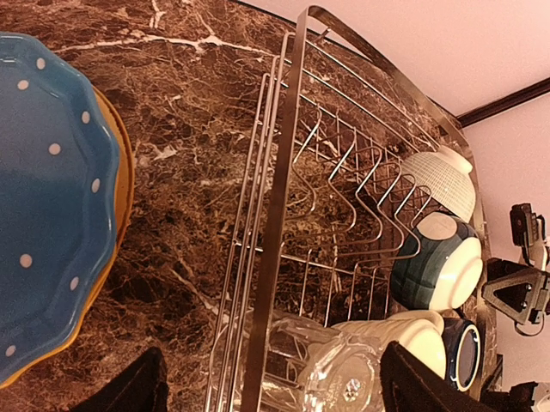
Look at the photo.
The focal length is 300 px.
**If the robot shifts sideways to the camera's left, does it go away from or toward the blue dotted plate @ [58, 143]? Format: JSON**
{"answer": "toward"}

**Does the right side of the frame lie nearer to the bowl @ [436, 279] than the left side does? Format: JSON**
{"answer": "yes"}

